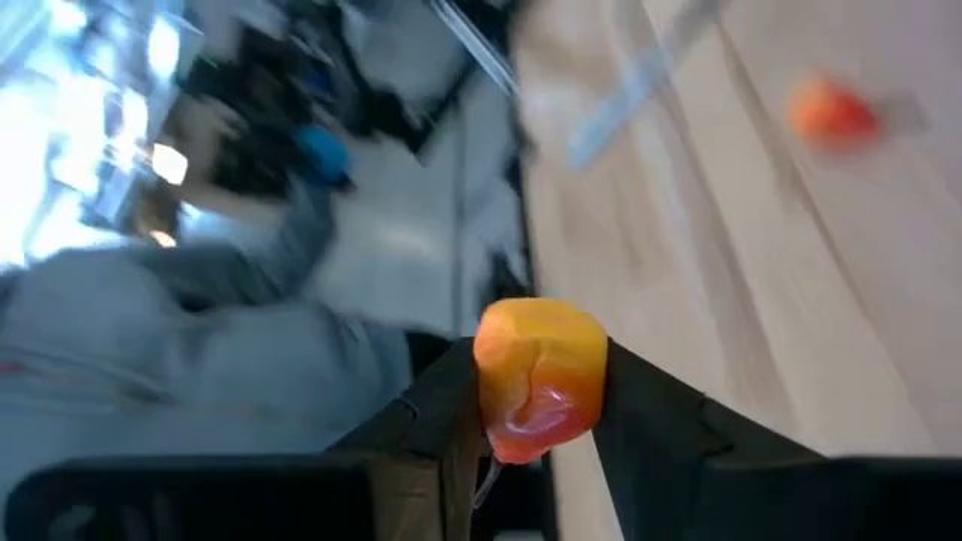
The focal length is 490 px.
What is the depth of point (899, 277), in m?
0.21
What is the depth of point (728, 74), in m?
0.32
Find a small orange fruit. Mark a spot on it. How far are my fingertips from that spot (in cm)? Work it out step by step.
Where the fingertips would meet: at (529, 355), depth ≈ 10.9 cm
Small orange fruit: at (540, 374), depth ≈ 9.0 cm
Ahead = object depth - fingertip depth = 9.0 - 10.9 = -1.9 cm
Right of the fingertips ≈ 0.0 cm
Down from the fingertips ≈ 0.0 cm
Distance = sqrt(ahead^2 + right^2 + down^2) = sqrt((-1.9)^2 + 0.0^2 + 0.0^2) = 1.9 cm
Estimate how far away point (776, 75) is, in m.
0.29
